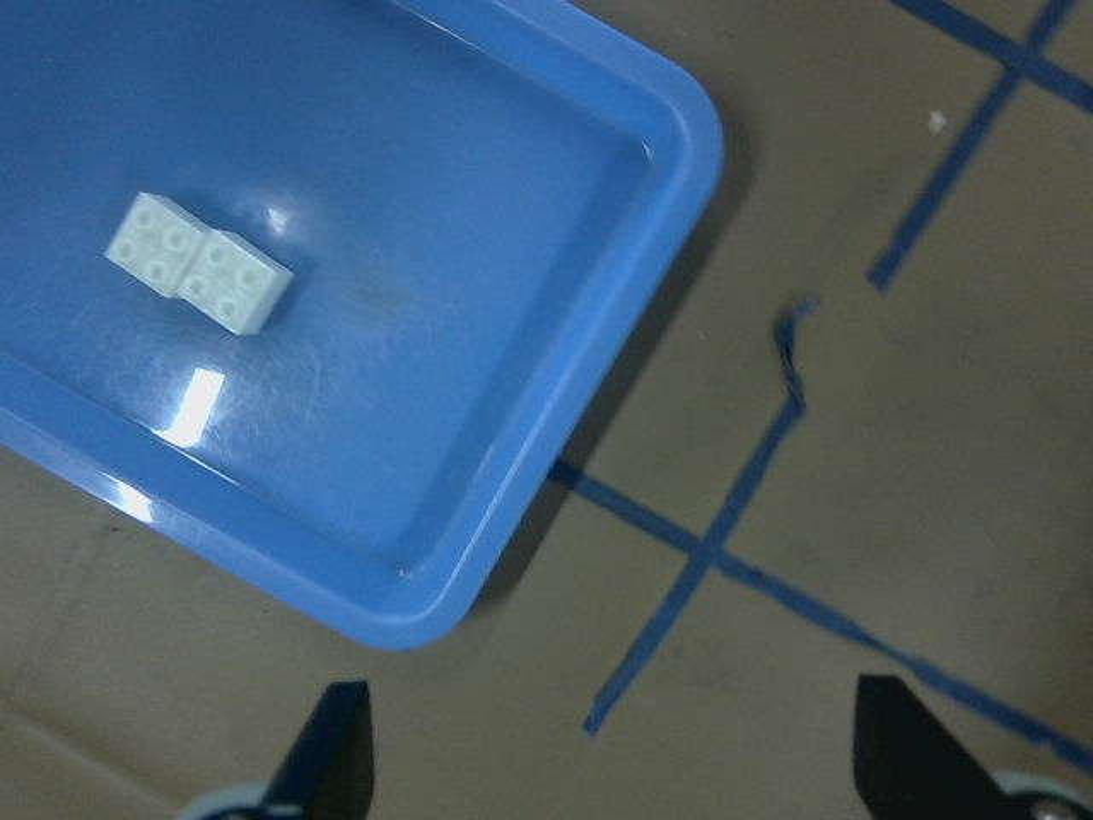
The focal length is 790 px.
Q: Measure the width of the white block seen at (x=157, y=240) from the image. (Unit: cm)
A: 3.3
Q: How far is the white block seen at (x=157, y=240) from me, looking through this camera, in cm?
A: 32.8
